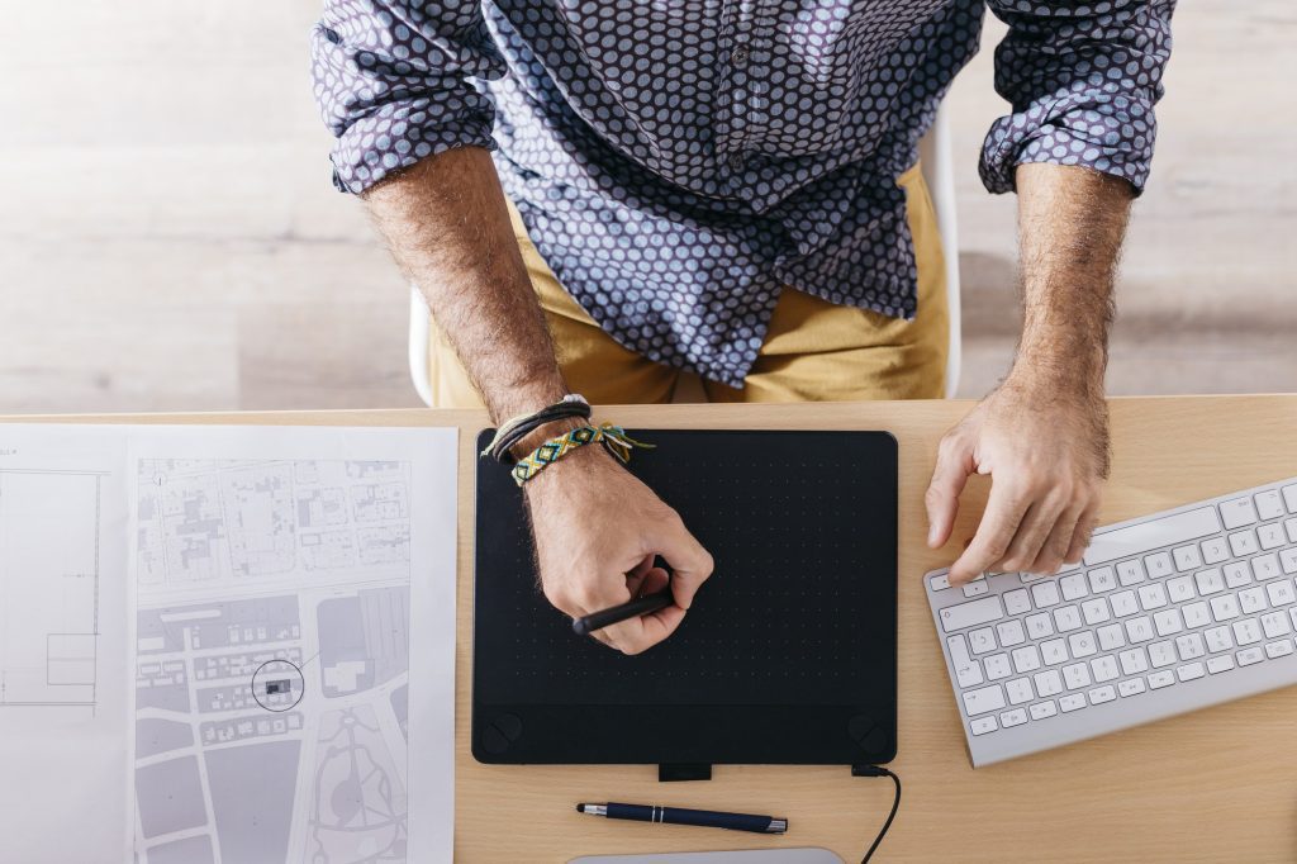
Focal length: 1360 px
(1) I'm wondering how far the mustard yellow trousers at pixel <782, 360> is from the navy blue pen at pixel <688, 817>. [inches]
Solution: 14.3 inches
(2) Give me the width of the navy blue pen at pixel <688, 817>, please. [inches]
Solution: 0.3 inches
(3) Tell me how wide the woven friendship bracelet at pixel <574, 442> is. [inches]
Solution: 0.5 inches
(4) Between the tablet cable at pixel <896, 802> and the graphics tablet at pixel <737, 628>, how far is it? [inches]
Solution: 5.9 inches
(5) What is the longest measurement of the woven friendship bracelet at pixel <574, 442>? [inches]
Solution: 3.5 inches
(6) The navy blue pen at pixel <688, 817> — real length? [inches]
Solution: 5.2 inches
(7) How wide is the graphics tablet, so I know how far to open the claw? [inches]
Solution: 11.2 inches
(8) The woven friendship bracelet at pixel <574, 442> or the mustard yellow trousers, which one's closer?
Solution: the woven friendship bracelet
